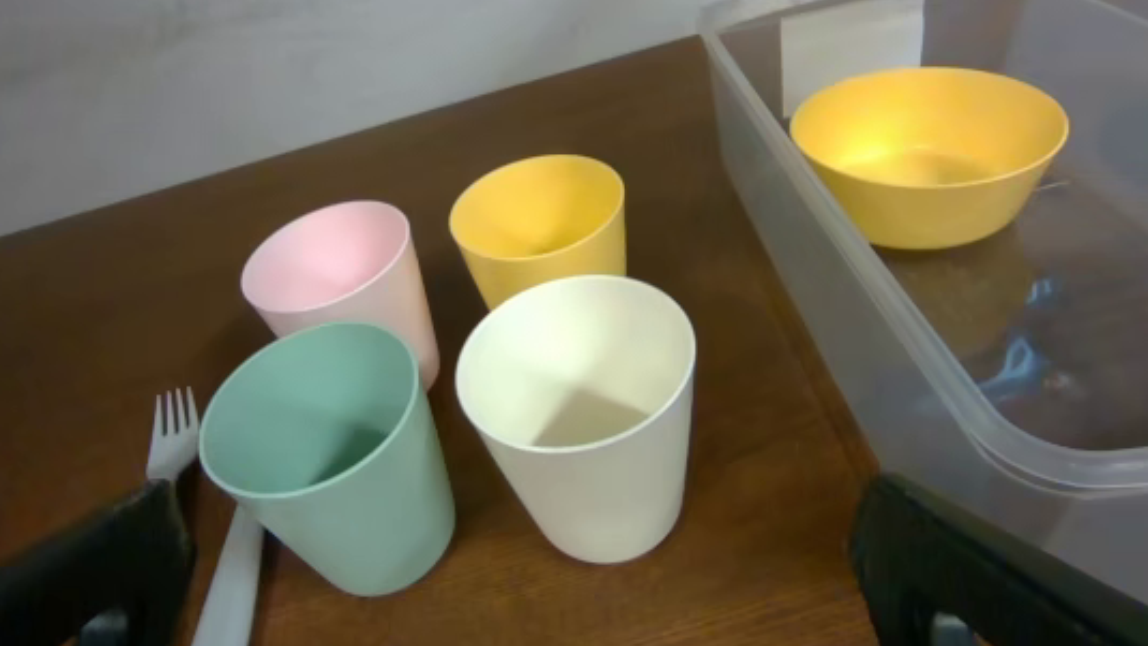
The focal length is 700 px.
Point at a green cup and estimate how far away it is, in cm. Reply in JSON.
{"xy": [322, 458], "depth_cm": 29.1}
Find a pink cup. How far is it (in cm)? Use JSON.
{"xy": [333, 269], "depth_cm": 34.0}
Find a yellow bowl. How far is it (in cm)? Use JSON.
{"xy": [928, 140], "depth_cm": 39.1}
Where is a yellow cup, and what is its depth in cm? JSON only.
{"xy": [537, 215], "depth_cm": 33.7}
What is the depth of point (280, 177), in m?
0.576
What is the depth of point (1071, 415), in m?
0.260
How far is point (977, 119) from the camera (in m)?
0.367
